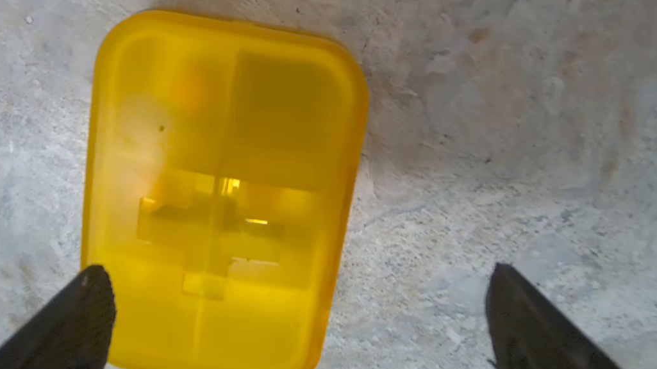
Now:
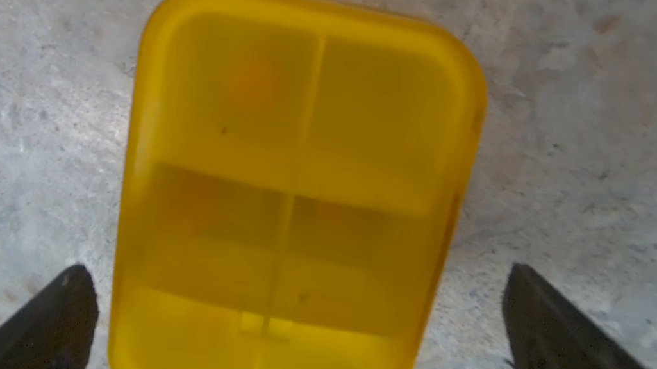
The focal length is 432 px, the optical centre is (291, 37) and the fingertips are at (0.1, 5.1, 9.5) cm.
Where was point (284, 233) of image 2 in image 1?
[216, 209]
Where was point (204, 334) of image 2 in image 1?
[153, 294]
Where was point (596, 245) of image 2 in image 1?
[487, 218]
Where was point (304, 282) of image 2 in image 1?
[234, 247]
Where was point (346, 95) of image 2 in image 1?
[256, 98]
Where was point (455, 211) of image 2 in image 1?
[351, 188]
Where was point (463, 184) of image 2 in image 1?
[355, 167]
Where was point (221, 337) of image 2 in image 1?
[167, 296]
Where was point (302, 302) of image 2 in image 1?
[233, 264]
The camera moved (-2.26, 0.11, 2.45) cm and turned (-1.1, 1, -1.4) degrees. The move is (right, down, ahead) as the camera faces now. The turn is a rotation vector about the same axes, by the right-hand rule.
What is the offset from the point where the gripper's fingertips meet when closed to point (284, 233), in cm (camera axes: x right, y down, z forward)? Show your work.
Same point in image 1: (216, 209)
Lens distortion: small
With the camera's turn undone = (216, 209) rotated by (1.1, -1, 1.4) degrees = (205, 198)
Disparity in x = 205 − 284 = -79 px
Pixels from centre = 205 − 291 = -86 px
Depth = (focal length × move right − pixels from centre × move ahead) ÷ disparity = (432 × (-2.26) − (-86) × 2.45) ÷ (-79) = (-976.32 − (-210.7)) ÷ (-79) = -765.62 ÷ (-79) = 9.7 cm
Right of the camera ≈ -0.1 cm
Down from the camera ≈ 4.1 cm
From the fingertips = (right, down, depth) − fingertips = (-0.1, 4.1, 9.7) − (0.1, 5.1, 9.5) = (-0.2, -1.0, 0.2) cm
Between the fingers? maybe
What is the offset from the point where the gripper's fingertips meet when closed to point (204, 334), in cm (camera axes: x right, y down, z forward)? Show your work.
Same point in image 1: (153, 294)
Lens distortion: small
With the camera's turn undone = (153, 294) rotated by (1.1, -1, 1.4) degrees = (140, 281)
Disparity in x = 140 − 204 = -64 px
Pixels from centre = 140 − 291 = -151 px
Depth = (focal length × move right − pixels from centre × move ahead) ÷ disparity = (432 × (-2.26) − (-151) × 2.45) ÷ (-64) = (-976.32 − (-369.95)) ÷ (-64) = -606.37 ÷ (-64) = 9.5 cm
Right of the camera ≈ -1.9 cm
Down from the camera ≈ 6.1 cm
From the fingertips = (right, down, depth) − fingertips = (-1.9, 6.1, 9.5) − (0.1, 5.1, 9.5) = (-2.0, 1.0, 0.0) cm
Between the fingers? yes
